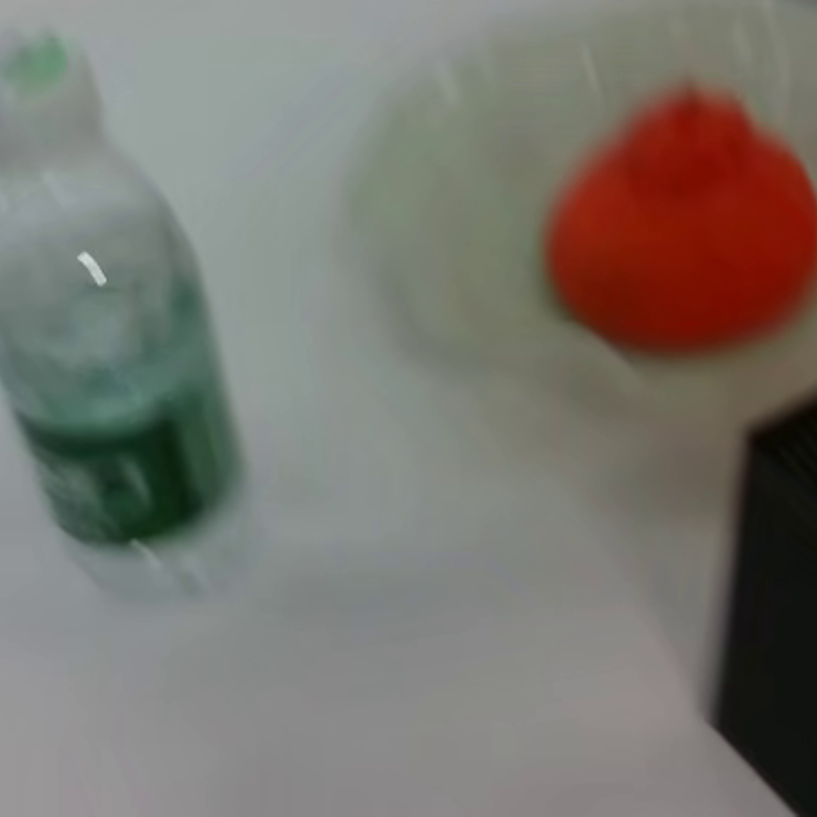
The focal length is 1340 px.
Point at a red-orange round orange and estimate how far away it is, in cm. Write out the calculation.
Location: (689, 224)
Edge pixels: (603, 337), (775, 140)
Size in the image = √((775 - 603)² + (337 - 140)²) = 262 px
Real size ≈ 8.0 cm
Distance = focal length · real size / size in the image = 1340 · 8.0 / 262 = 40.9 cm
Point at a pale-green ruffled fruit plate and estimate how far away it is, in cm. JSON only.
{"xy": [452, 198], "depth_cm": 50.2}
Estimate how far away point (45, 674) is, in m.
0.379
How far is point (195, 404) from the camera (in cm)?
35.5
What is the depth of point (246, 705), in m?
0.360
